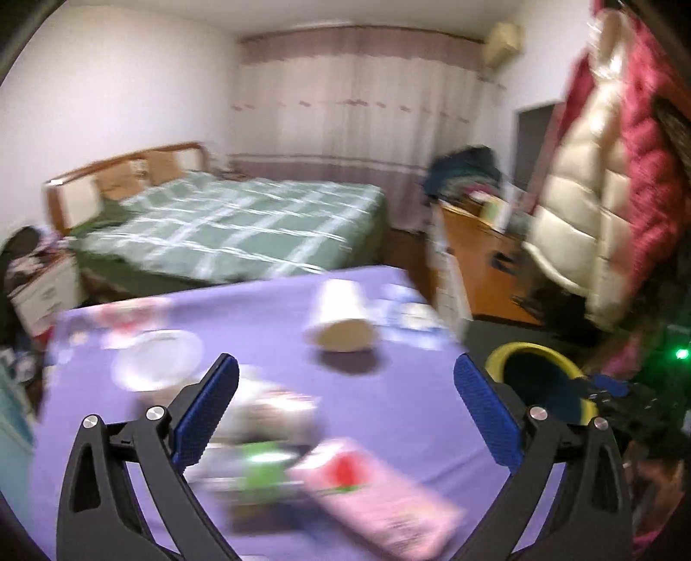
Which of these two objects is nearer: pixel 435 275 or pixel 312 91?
pixel 435 275

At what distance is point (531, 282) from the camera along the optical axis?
2.312ft

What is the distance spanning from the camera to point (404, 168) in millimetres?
2708

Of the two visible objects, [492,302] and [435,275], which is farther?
[435,275]

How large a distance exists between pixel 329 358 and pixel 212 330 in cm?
16.7

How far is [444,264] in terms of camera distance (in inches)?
51.49

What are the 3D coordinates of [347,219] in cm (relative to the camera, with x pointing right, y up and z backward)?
(2.0, 33.2, -133.3)

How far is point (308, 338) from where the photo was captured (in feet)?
1.120

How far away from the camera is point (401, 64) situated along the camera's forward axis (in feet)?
6.991

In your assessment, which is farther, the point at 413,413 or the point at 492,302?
the point at 492,302

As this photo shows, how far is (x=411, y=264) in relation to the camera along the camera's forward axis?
2.310 meters

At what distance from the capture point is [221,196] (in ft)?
5.703

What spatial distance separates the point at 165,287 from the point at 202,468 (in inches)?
38.12

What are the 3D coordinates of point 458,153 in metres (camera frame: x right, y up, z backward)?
(1.216, 1.382, -2.379)

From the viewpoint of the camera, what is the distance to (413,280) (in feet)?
6.813

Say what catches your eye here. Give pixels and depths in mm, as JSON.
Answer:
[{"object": "green-labelled wrapper", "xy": [259, 471], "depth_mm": 149}, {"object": "green checked cover", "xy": [242, 225], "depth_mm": 1206}, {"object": "pink box", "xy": [380, 496], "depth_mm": 145}, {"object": "purple tablecloth", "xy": [410, 406], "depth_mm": 260}, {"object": "orange-brown cabinet", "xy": [475, 255], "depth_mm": 1107}, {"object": "tipped paper cup", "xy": [341, 319], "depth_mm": 301}]

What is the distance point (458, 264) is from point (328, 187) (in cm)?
142.6

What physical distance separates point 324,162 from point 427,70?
1.659m
